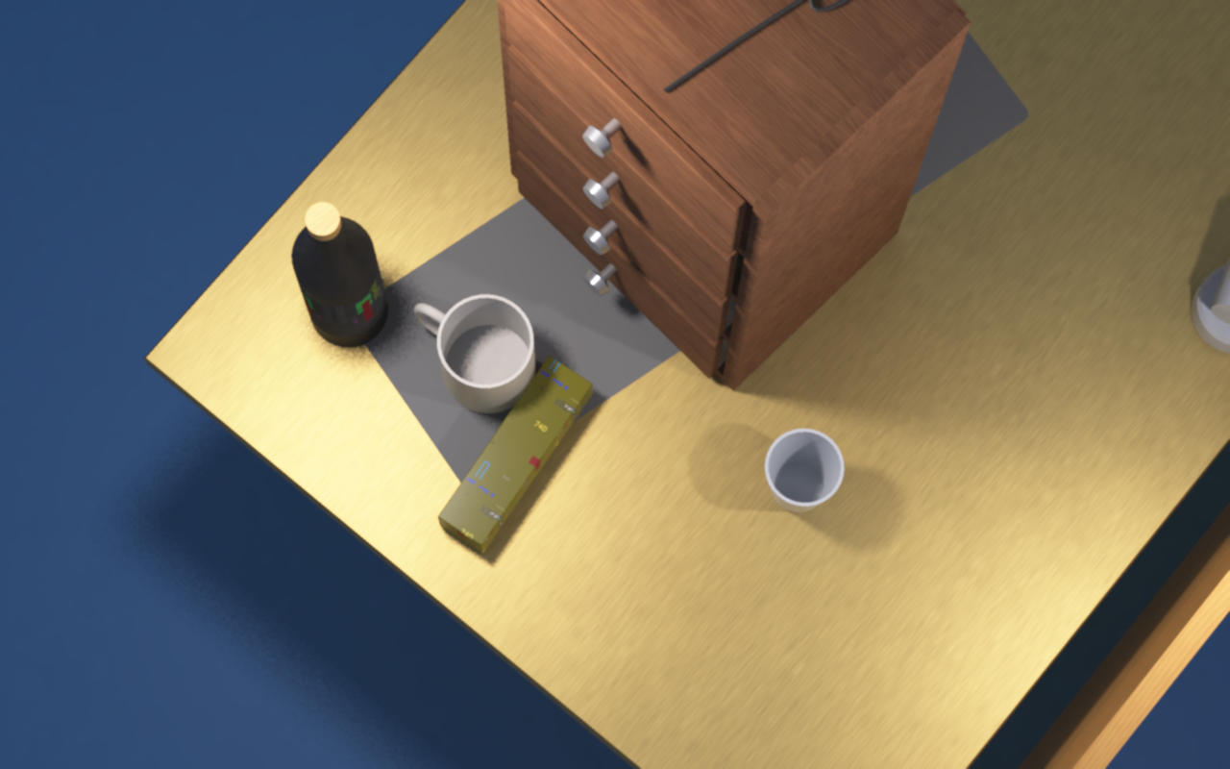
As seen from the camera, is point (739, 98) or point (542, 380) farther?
point (542, 380)

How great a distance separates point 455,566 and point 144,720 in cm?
72.1

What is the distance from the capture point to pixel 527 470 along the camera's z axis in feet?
9.34

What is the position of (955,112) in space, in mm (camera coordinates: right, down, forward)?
(335, -267, 2976)

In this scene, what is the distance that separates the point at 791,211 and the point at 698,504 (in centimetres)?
53.5

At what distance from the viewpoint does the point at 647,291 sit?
2820mm

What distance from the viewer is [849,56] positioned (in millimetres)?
2377

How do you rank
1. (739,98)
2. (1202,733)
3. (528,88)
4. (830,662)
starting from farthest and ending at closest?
(1202,733) > (830,662) > (528,88) > (739,98)

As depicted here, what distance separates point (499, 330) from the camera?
291.5cm

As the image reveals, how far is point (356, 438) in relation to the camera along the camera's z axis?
9.491ft

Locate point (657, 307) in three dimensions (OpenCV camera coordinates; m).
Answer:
(0.040, -0.072, 2.834)

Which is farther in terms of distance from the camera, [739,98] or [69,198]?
[69,198]

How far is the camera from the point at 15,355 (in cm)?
353.9

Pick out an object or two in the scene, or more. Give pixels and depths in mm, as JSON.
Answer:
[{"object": "box", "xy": [515, 454], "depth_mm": 2849}, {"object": "cup", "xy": [803, 469], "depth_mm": 2885}]

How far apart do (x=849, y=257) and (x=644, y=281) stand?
197 mm

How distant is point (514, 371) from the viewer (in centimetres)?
290.6

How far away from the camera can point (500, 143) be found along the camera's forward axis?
116.72 inches

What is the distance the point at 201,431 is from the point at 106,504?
13.8cm
